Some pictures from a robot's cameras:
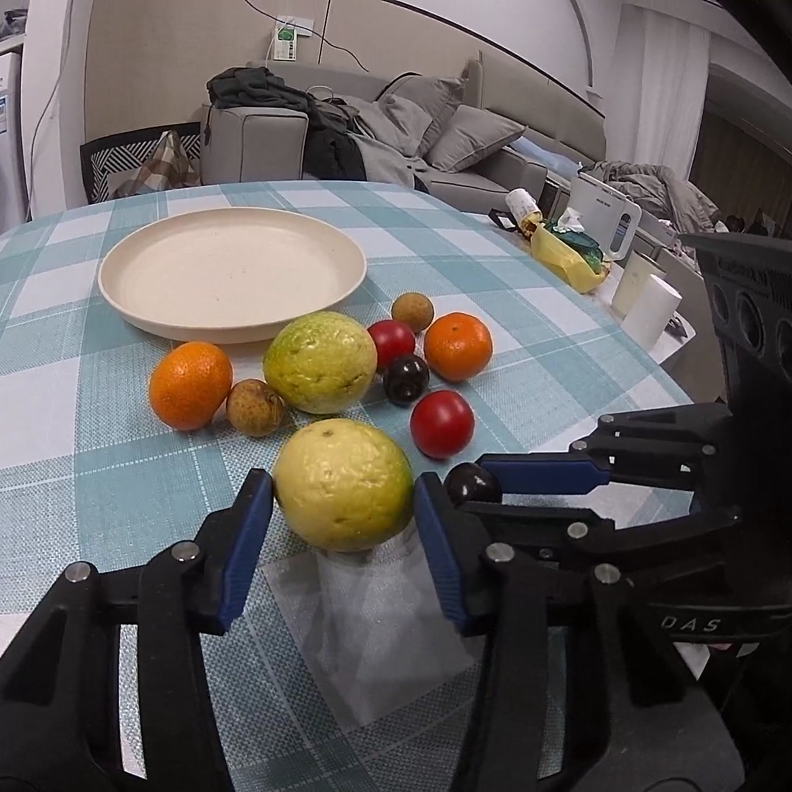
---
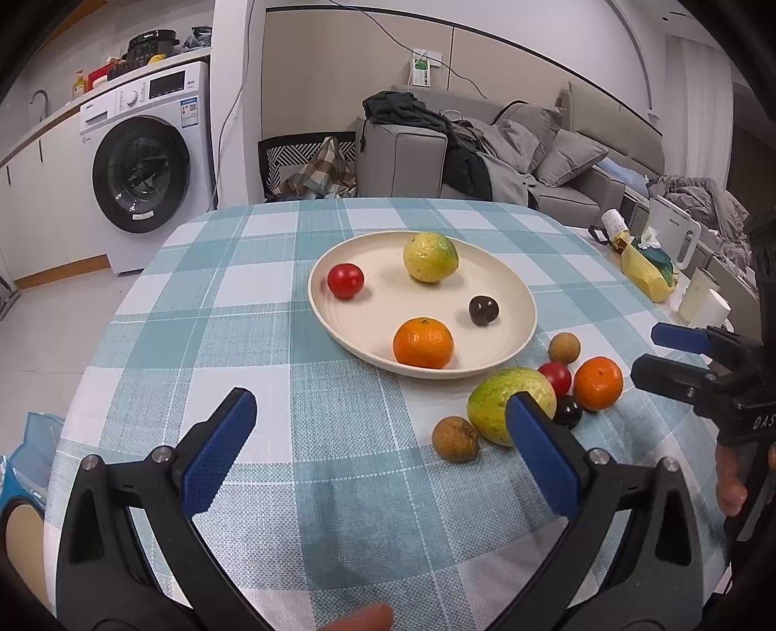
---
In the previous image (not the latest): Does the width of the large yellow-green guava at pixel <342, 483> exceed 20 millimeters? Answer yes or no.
Yes
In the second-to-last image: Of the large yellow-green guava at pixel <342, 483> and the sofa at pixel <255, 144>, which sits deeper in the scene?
The sofa
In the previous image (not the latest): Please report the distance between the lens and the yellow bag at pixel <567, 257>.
581 millimeters
